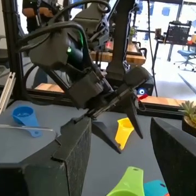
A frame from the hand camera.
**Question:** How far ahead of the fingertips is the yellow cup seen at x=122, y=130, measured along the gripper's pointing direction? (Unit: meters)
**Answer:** Close to 0.341 meters.

